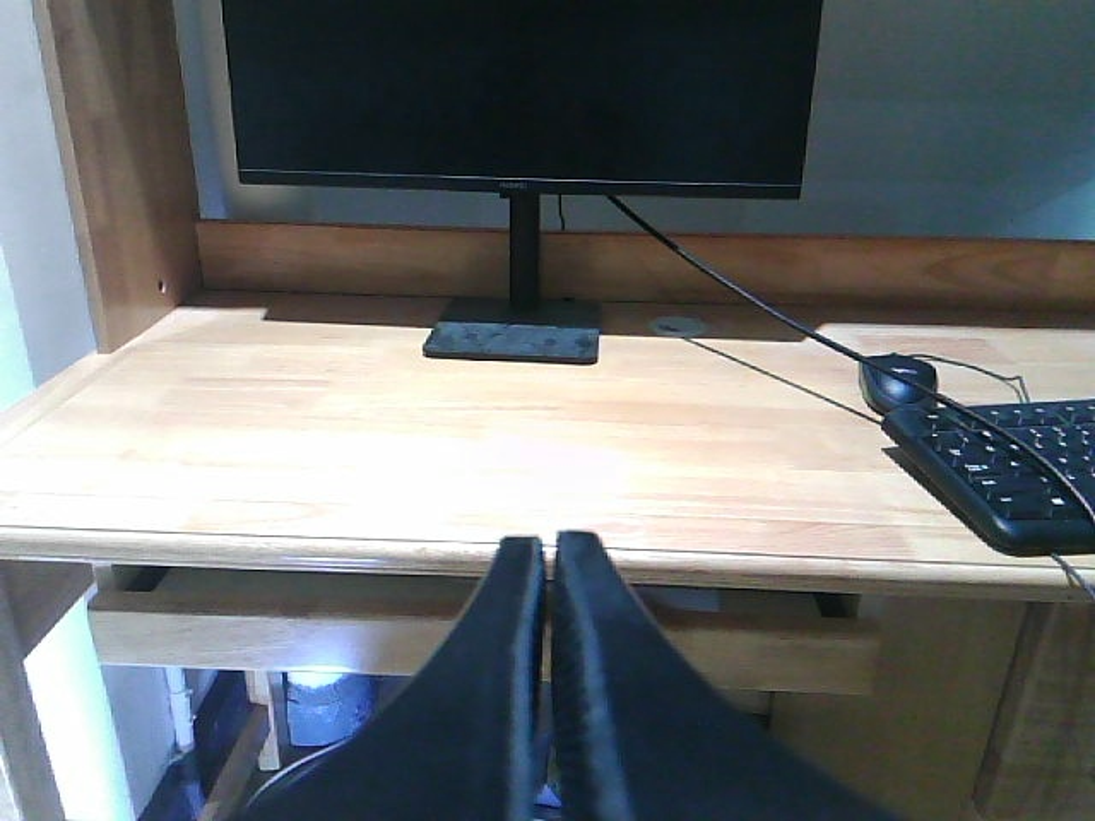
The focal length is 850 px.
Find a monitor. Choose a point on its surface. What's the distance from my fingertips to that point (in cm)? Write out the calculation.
Where the fingertips would meet: pixel (553, 593), depth: about 12.0 cm
Monitor: pixel (514, 94), depth: about 79.2 cm
Forward = object depth - fingertip depth = 79.2 - 12.0 = 67.2 cm
Right of the fingertips: about -3.7 cm
Down from the fingertips: about -29.9 cm
Distance = sqrt(forward^2 + right^2 + down^2) = sqrt(67.2^2 + (-3.7)^2 + (-29.9)^2) = 73.6 cm
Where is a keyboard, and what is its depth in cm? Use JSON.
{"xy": [1010, 462], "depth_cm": 58.7}
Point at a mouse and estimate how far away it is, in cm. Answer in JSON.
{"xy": [892, 385], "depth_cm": 72.8}
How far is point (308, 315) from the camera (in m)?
0.930
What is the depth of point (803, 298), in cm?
99.8
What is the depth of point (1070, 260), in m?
0.982
